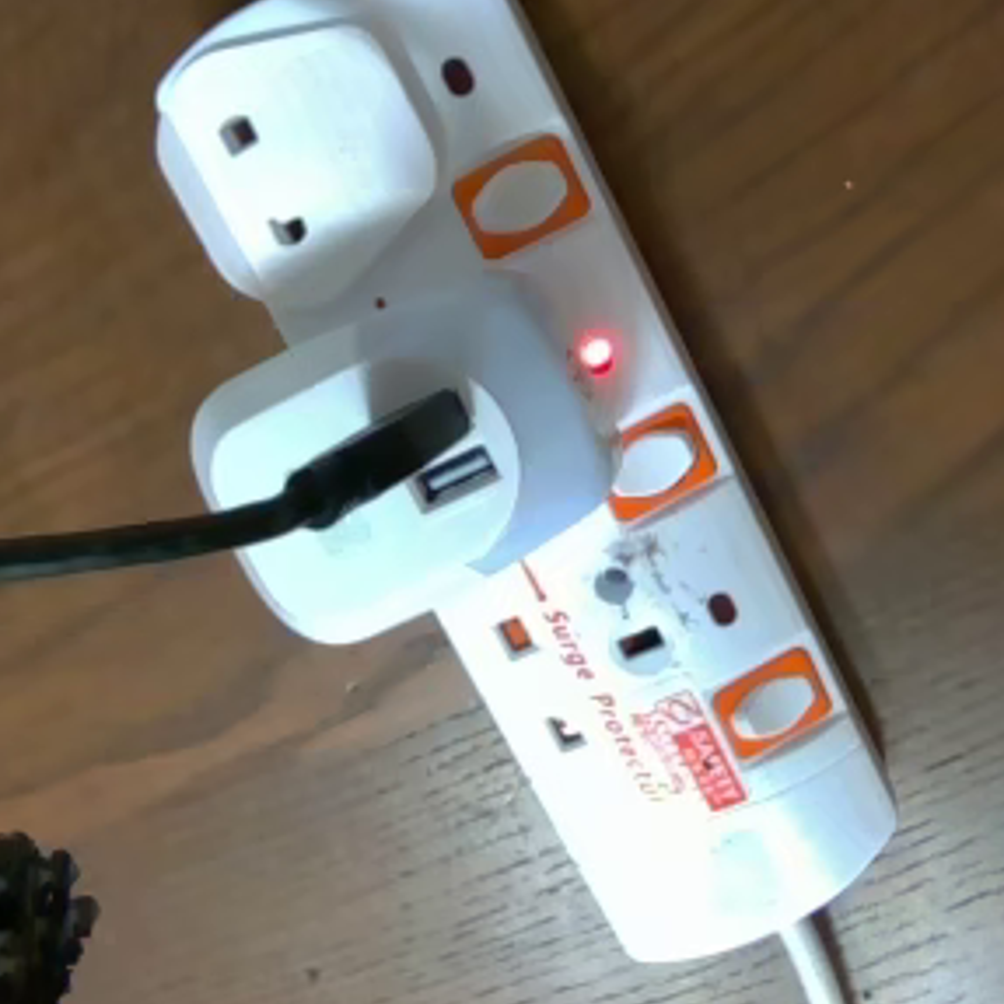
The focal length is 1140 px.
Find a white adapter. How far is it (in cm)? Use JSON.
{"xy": [372, 152], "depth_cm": 19.7}
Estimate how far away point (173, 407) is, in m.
0.249
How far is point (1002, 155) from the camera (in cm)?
21.3
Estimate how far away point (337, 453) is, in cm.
15.9
